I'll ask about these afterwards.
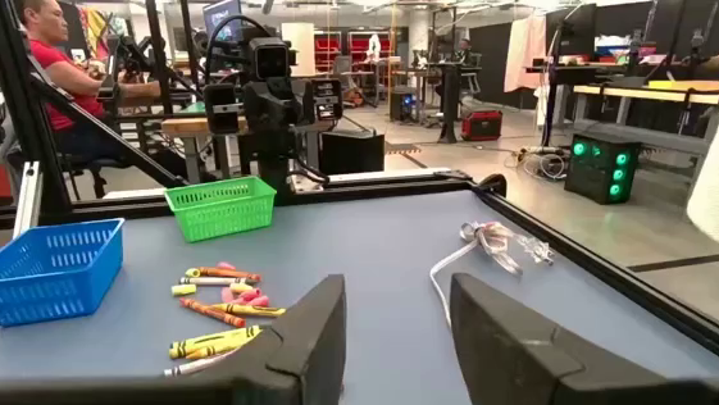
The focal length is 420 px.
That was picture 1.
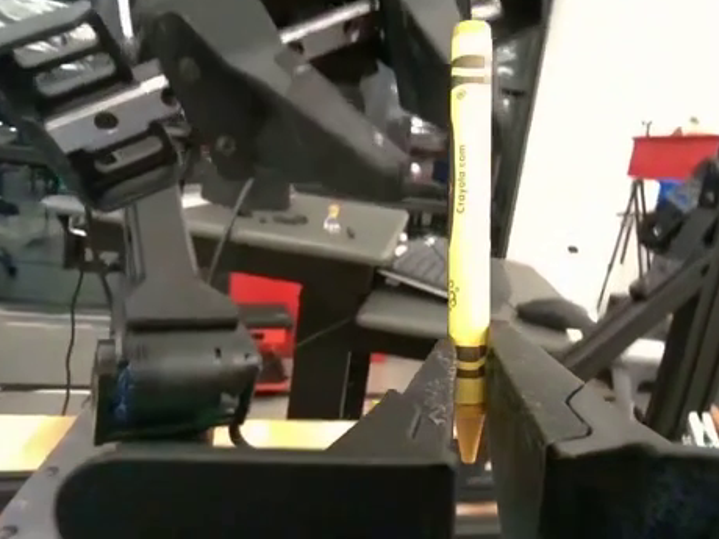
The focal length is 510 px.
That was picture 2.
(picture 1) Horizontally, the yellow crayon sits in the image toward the left.
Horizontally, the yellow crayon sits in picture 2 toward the right.
